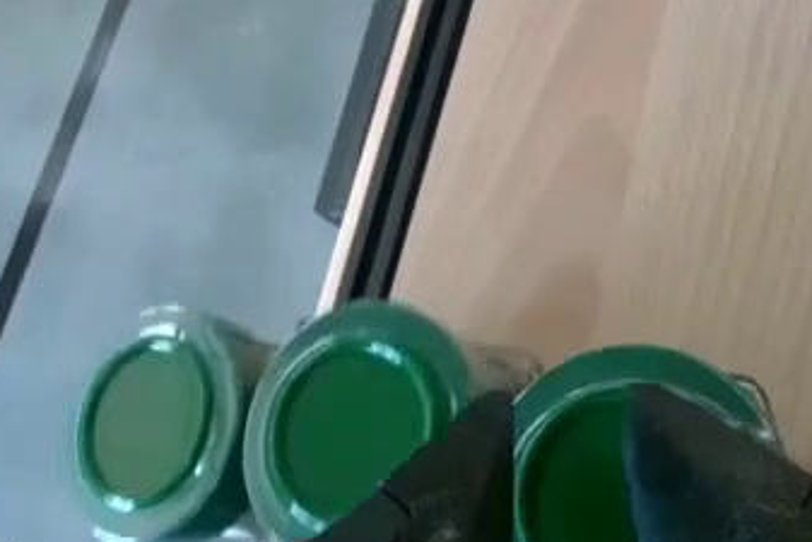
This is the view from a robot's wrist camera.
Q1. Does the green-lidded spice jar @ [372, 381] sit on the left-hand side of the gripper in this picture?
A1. yes

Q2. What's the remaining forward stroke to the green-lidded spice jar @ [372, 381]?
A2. To be level with the green-lidded spice jar @ [372, 381], the gripper must still advance 1.1 centimetres.

